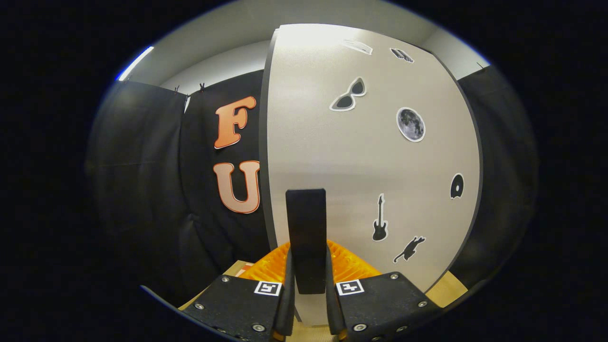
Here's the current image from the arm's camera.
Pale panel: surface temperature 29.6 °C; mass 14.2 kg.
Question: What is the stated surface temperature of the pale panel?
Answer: The stated surface temperature of the pale panel is 29.6 °C.

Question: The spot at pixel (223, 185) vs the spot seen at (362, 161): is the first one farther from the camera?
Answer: Yes

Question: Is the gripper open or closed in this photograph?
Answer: The gripper appears to be closed, with its jaws together around a dark upright piece.

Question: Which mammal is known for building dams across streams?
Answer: The beaver is known for building dams across streams.

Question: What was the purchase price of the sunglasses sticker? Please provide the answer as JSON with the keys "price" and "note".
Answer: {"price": null, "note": "The purchase price cannot be determined from the photograph."}

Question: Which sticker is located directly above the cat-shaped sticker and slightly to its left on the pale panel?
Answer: The guitar-shaped sticker is above and slightly to the left of the cat-shaped sticker.

